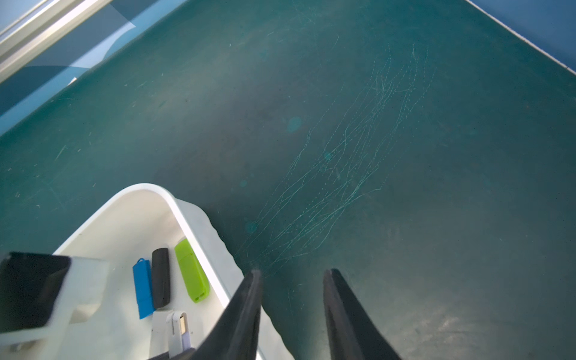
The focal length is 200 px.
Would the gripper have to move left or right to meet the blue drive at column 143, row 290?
left
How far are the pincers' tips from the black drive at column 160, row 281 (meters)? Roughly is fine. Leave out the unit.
0.19
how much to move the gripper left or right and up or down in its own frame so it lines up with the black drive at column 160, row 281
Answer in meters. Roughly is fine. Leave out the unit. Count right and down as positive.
-0.14, 0.11
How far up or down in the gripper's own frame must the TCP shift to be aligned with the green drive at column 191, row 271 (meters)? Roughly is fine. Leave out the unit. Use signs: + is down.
0.09
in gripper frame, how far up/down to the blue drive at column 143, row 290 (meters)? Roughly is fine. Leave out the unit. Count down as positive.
0.12
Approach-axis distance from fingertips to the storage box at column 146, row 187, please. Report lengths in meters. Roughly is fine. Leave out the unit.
0.10
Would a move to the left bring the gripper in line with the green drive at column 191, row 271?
yes
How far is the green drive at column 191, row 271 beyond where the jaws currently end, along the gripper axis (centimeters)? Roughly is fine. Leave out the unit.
8
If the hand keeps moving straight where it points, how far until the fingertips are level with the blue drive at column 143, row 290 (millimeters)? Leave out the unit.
79
